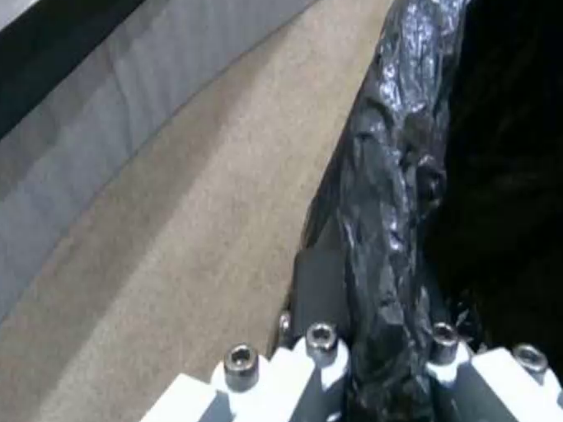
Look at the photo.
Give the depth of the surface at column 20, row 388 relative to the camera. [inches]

roughly 18.6 inches

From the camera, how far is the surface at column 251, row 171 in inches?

roughly 24.8 inches

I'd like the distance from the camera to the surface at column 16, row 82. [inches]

roughly 14.5 inches

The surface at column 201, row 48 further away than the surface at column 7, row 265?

yes

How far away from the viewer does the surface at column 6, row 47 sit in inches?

roughly 13.4 inches

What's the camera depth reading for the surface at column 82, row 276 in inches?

roughly 21.3 inches

